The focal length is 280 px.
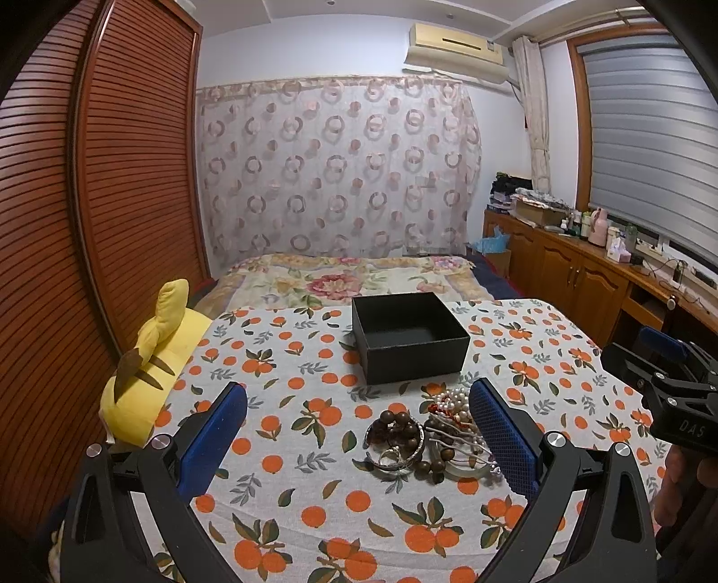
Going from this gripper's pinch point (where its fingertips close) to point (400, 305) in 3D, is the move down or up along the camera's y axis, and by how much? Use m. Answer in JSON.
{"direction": "up", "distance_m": 0.035}

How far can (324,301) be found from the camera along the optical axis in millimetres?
1131

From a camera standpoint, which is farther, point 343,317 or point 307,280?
point 307,280

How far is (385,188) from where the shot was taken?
6.792 ft

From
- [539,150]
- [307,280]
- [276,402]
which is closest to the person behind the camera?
[276,402]

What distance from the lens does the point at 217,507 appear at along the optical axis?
0.17 meters

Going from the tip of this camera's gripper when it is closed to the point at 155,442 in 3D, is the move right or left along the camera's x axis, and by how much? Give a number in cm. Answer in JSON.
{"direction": "left", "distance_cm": 6.1}

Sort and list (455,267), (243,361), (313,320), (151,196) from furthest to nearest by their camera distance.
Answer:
(455,267), (151,196), (313,320), (243,361)

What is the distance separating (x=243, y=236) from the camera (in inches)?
83.42

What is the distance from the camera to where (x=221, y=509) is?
0.17 meters

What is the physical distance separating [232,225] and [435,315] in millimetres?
2131

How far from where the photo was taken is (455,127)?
1.83m

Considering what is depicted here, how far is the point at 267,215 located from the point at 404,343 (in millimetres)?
2005

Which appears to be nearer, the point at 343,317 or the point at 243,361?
the point at 243,361

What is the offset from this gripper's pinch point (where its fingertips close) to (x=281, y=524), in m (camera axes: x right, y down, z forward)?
(-0.064, 0.148, 0.039)

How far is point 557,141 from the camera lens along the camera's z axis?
149.1cm

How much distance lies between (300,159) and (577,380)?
2.17 meters

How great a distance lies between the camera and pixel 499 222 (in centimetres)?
201.5

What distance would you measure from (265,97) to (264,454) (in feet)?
7.68

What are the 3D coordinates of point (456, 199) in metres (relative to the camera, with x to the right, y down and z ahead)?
(0.823, -0.890, 2.109)

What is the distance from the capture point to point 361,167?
1980 mm

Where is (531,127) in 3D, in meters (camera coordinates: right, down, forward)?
(1.432, -1.476, 1.598)

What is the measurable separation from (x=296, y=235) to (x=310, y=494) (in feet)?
7.07

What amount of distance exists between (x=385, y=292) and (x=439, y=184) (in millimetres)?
1371

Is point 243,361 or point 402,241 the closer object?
point 243,361

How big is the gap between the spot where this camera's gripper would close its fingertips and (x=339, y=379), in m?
0.21

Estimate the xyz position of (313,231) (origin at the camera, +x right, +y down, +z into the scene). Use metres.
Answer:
(-0.364, -0.600, 2.175)
